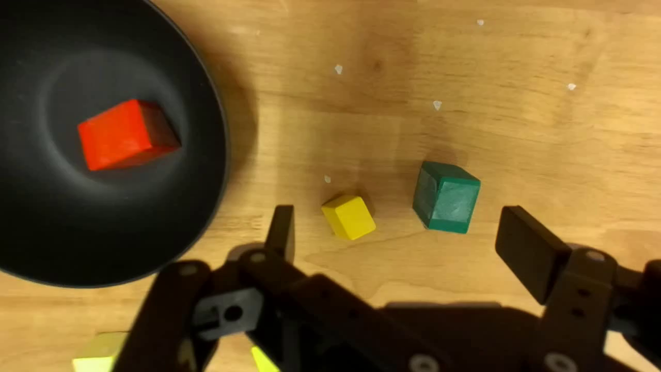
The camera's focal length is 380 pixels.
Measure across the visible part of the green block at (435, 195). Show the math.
Actual size ≈ 4.4 cm
Endpoints: (414, 191), (475, 204)
Size in pixels = √((475 − 414)² + (204 − 191)²) = 62 px
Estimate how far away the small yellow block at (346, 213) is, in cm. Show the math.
Actual size ≈ 3.4 cm
Endpoints: (337, 195), (359, 238)
Size in pixels = √((359 − 337)² + (238 − 195)²) = 48 px
Depth = focal length × actual size / size in pixels = 380 × 3.4 / 48 = 26.9 cm
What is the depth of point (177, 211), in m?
0.25
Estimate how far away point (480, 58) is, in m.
0.26
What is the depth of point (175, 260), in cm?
21.4
